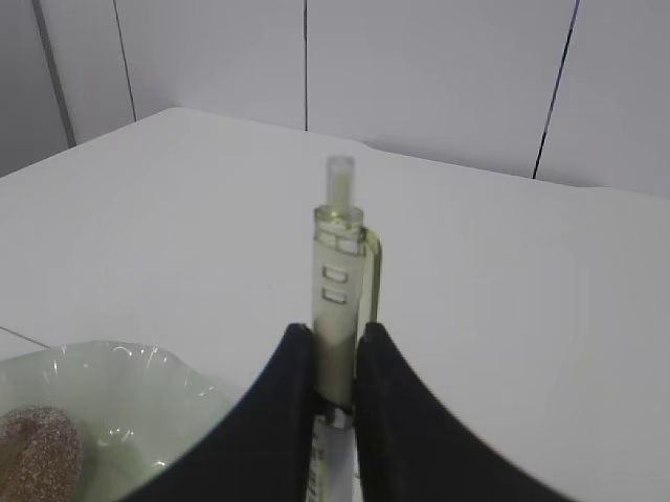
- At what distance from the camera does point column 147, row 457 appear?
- 356 mm
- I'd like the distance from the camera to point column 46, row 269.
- 553 mm
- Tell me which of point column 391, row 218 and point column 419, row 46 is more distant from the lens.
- point column 419, row 46
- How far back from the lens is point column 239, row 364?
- 442 mm
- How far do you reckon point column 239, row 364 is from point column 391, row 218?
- 301 mm
